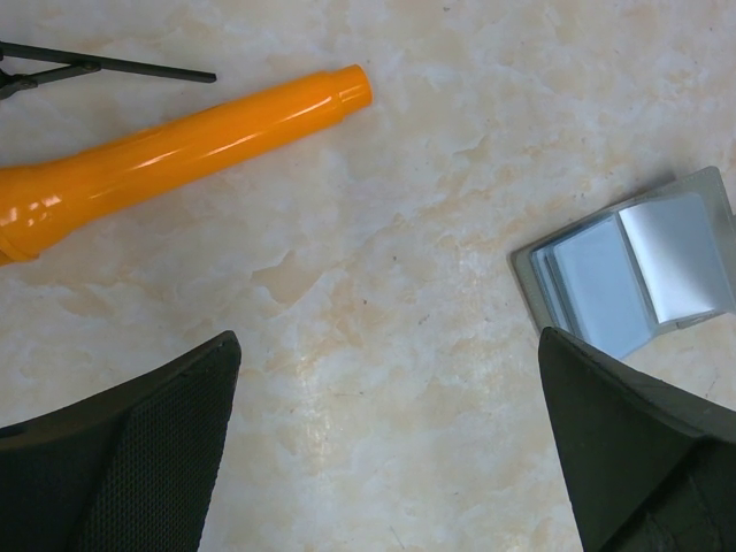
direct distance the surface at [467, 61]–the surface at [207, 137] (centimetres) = 17.4
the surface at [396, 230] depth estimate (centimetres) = 31.9
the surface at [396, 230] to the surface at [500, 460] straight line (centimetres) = 17.6
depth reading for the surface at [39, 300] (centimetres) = 28.5
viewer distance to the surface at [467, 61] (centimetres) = 32.2
